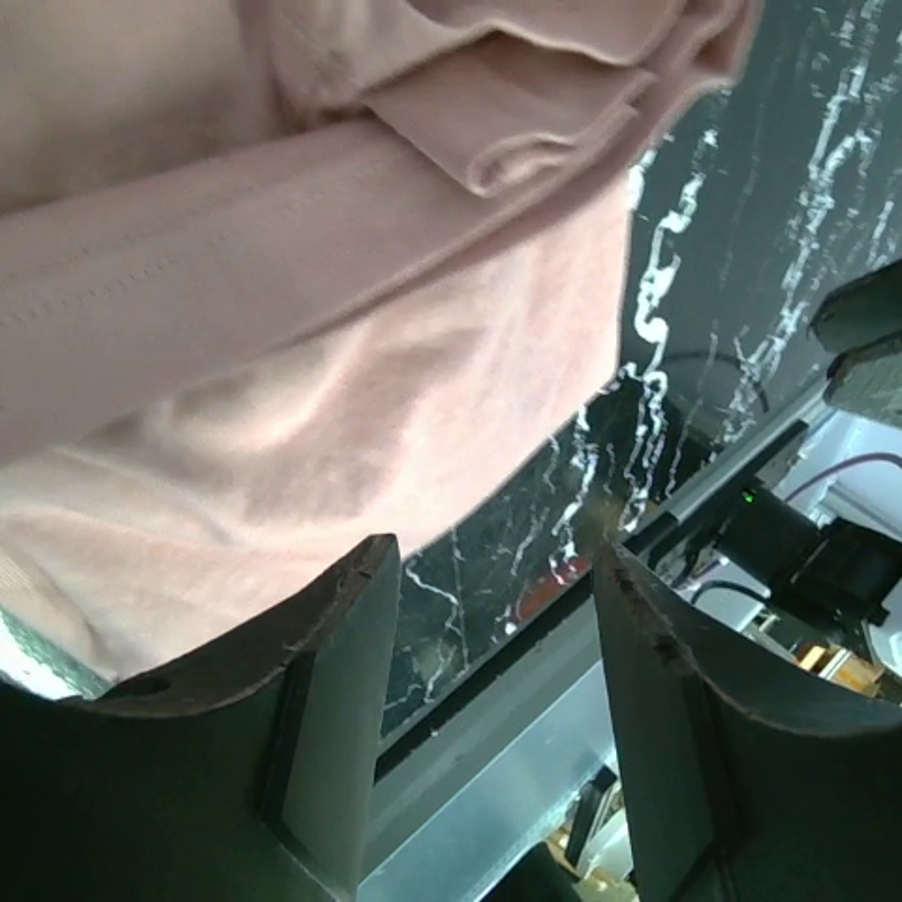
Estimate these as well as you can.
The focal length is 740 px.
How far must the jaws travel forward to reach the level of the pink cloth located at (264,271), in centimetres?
1.9 cm.

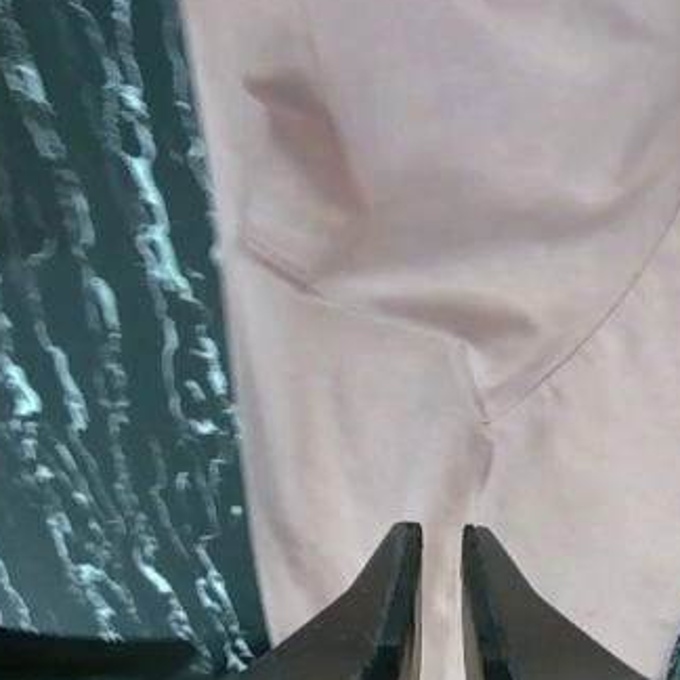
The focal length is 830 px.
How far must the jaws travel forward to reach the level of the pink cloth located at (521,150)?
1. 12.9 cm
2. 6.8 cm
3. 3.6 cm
1. 12.9 cm

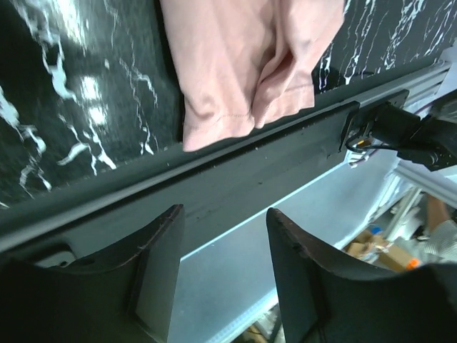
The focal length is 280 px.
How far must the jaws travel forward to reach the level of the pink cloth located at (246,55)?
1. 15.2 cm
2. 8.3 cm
1. 15.2 cm

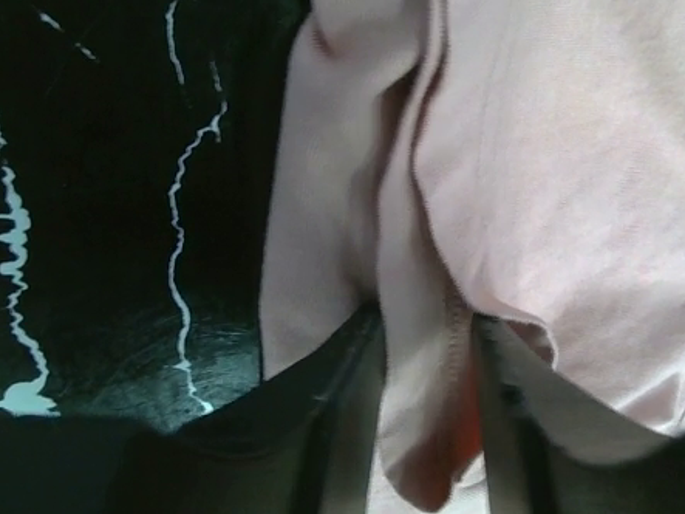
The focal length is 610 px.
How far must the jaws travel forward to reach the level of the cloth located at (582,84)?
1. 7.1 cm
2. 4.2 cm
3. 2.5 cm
2. 4.2 cm

